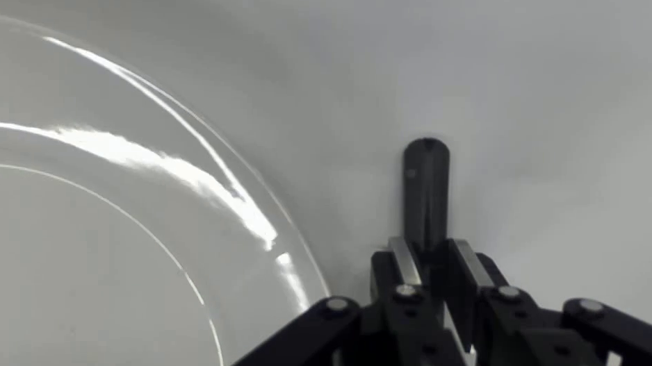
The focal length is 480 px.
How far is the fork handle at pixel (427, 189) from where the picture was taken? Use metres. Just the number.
0.161
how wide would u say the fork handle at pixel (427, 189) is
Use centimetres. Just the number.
1.6
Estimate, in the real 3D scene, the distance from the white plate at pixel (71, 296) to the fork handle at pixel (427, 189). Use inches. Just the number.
5.4
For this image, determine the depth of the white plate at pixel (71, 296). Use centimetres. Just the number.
18.1
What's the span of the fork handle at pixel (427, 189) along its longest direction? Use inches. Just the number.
1.6
